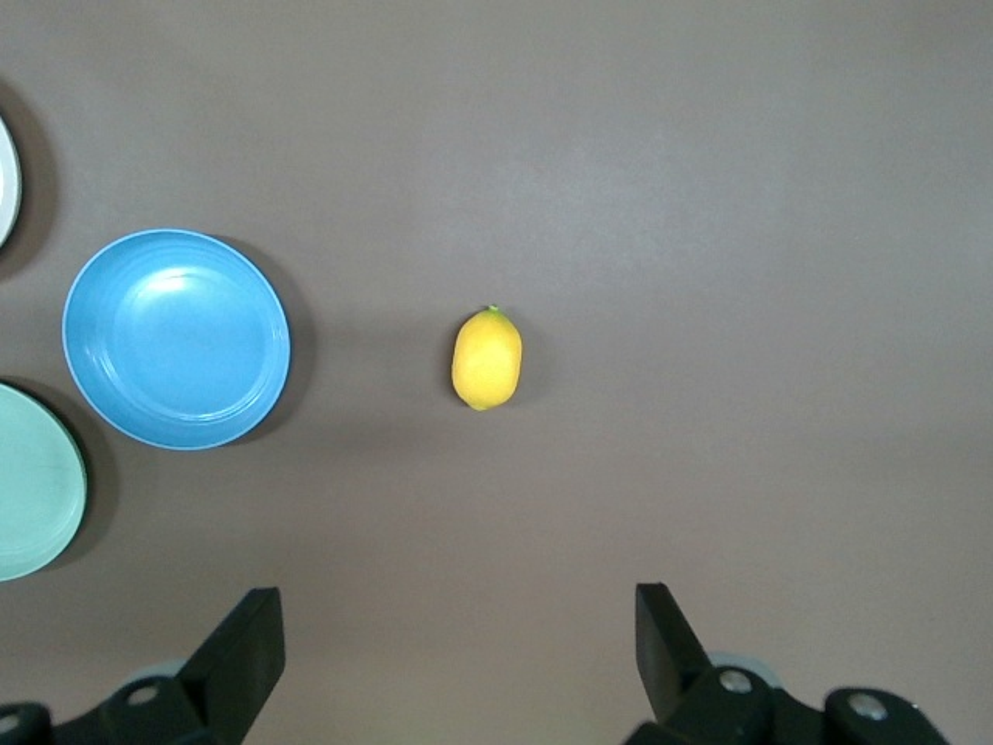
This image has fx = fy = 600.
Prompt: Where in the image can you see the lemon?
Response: column 486, row 360

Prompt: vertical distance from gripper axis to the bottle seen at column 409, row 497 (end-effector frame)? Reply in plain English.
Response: I don't see the bottle anywhere in the frame.

